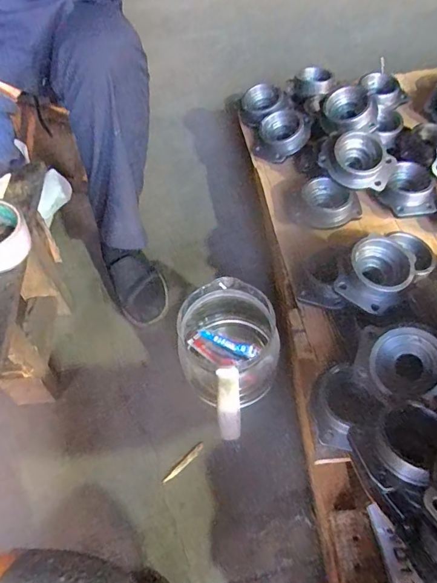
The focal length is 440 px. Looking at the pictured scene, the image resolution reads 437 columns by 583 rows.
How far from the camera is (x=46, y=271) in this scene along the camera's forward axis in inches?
30.26

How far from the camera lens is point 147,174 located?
3.681 ft

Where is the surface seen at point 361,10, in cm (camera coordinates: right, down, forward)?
(48.5, -95.0, 147.8)

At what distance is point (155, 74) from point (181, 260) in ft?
2.294

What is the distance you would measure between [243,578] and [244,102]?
87.9 cm

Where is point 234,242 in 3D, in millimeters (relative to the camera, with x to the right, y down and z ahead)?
(35, -107, 950)

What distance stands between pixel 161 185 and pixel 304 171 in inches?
16.18

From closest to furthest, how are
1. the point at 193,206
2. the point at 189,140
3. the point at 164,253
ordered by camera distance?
the point at 164,253, the point at 193,206, the point at 189,140

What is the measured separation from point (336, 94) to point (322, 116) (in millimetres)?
45

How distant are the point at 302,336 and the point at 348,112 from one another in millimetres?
459

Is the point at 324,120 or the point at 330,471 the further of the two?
the point at 324,120

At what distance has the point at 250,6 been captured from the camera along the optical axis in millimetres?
1545

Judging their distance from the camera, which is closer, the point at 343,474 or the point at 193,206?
the point at 343,474

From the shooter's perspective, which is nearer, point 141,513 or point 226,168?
point 141,513

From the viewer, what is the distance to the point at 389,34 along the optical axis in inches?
55.85

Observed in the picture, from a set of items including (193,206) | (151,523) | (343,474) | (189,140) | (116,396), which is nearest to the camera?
(343,474)

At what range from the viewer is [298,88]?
0.974 meters

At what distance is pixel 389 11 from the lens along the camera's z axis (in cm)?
141.6

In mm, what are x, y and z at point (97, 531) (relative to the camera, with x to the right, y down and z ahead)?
(-180, 355, 647)

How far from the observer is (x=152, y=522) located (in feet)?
2.135

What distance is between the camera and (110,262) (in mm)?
845

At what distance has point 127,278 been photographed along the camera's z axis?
84.3 centimetres

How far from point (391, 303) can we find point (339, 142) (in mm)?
324
